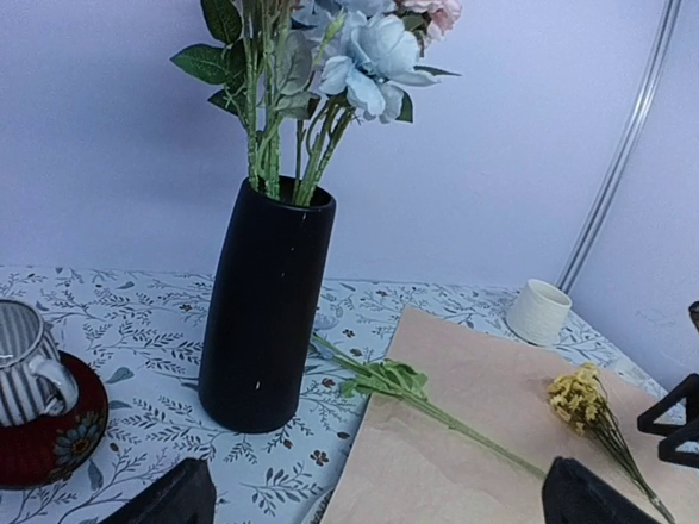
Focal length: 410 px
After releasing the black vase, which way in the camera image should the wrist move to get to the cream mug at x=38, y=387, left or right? left
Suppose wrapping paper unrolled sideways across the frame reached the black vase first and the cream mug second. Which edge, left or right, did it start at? right
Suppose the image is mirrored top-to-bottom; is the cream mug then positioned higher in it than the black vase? yes
